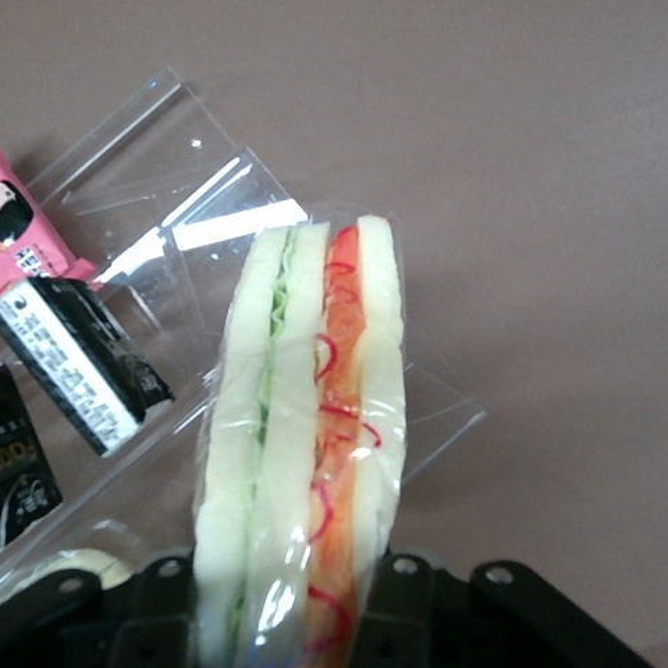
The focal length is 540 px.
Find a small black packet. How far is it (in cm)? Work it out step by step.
Position in the image: (54, 323)
Opposite edges: (21, 281), (139, 428)
Size in the image = sqrt((139 - 21)**2 + (428 - 281)**2) = 189 px
True size ~ 7.2 cm
Depth = focal length * true size / size in the image = 540 * 7.2 / 189 = 20.6 cm
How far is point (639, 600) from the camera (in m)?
0.366
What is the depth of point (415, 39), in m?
0.346
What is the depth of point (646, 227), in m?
0.355
